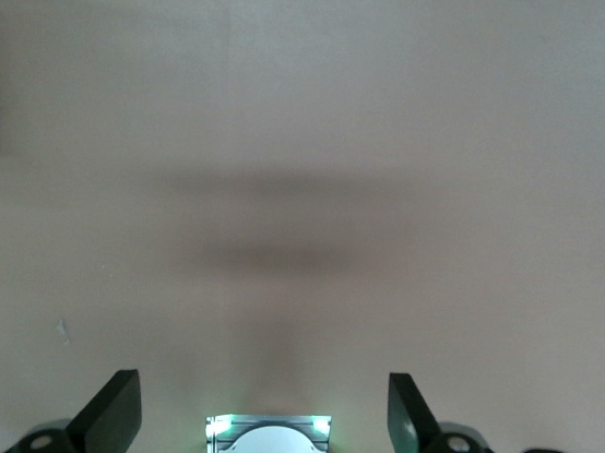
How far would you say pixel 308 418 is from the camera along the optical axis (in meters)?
0.666

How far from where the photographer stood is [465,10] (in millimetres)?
490

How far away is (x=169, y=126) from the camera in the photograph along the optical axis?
0.507m

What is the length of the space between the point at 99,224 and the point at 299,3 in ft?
1.194

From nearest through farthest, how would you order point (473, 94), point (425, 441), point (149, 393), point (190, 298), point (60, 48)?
point (425, 441)
point (60, 48)
point (473, 94)
point (190, 298)
point (149, 393)

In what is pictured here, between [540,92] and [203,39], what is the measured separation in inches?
16.26

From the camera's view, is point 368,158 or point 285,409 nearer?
point 368,158

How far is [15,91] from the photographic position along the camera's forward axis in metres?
0.482

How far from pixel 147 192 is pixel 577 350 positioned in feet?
2.238

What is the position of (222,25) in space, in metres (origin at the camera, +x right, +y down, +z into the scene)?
(-0.091, -0.227, 0.475)

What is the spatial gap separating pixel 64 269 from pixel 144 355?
0.543ft

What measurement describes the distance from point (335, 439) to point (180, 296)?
1.150 feet

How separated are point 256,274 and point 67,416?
14.81 inches

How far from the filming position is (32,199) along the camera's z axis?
1.716ft

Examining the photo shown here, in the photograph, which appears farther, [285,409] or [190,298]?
[285,409]

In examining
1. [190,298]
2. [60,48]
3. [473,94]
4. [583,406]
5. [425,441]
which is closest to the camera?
[425,441]

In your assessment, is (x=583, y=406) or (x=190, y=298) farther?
(x=583, y=406)

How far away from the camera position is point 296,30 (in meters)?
0.482

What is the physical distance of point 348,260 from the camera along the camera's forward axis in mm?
581

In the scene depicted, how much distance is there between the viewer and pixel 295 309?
23.63 inches

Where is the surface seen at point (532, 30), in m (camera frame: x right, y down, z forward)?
(0.272, -0.233, 0.502)

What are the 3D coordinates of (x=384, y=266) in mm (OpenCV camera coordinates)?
(114, 56, 589)

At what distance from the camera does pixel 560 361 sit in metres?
0.666
